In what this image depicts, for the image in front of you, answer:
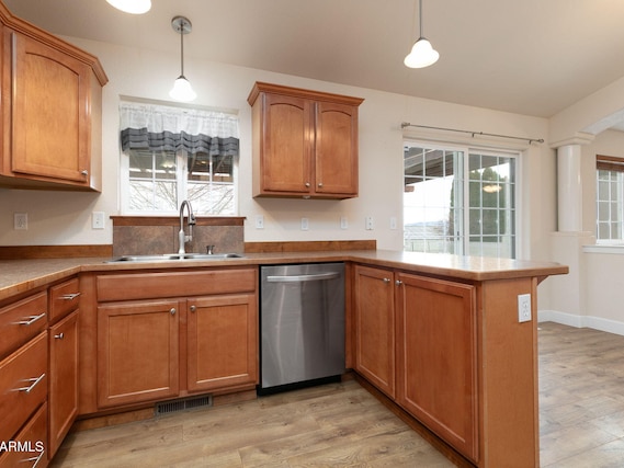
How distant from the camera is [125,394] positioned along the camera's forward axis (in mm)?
1713

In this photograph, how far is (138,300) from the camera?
174 centimetres

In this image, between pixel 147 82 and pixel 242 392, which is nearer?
pixel 242 392

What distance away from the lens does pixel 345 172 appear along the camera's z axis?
8.53ft

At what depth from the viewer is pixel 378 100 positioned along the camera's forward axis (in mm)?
3142

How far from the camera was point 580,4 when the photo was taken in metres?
2.51

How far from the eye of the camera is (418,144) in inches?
134

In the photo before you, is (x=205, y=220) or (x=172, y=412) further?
(x=205, y=220)

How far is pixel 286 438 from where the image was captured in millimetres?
1651

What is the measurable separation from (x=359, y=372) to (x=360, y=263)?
749 millimetres

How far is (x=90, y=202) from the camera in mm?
2244

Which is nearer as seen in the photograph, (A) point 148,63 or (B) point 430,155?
(A) point 148,63

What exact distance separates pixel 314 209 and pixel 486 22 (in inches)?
78.8

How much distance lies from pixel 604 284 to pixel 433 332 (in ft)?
11.0

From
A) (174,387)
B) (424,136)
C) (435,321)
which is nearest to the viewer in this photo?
(435,321)

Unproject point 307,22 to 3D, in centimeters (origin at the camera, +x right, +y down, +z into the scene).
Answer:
(-3, -155, 232)

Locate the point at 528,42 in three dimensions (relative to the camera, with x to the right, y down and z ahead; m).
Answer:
(1.85, -1.64, 2.79)

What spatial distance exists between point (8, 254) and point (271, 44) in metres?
2.42

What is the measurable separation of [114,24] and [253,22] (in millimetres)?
977

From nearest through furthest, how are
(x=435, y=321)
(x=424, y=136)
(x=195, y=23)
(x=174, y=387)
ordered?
(x=435, y=321) → (x=174, y=387) → (x=195, y=23) → (x=424, y=136)

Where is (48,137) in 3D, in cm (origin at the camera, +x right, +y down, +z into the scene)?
(-153, -56, 177)

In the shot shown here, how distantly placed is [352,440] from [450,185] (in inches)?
111

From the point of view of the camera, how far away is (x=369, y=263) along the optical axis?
6.72 ft
